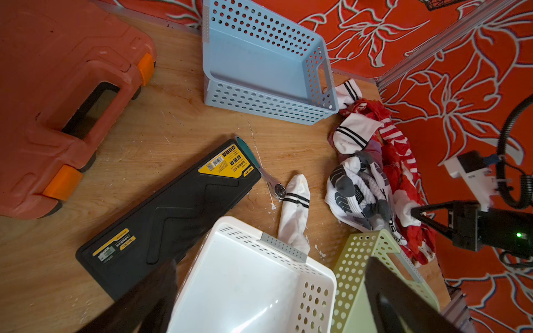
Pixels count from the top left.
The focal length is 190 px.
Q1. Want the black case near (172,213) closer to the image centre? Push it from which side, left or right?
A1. Left

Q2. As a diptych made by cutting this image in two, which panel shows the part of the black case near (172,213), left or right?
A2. Left

